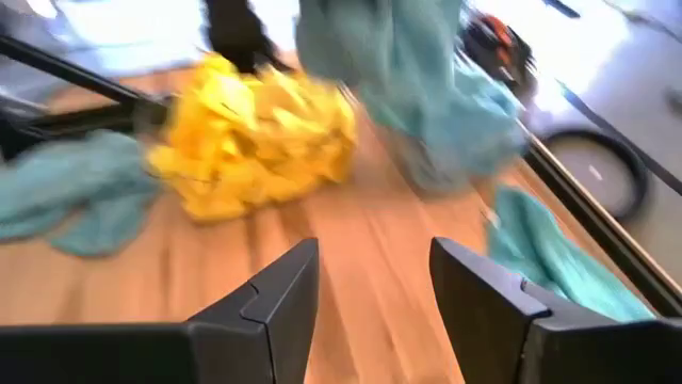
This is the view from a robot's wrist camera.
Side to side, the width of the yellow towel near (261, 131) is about 0.229 m.
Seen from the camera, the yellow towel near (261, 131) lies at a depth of 0.397 m.
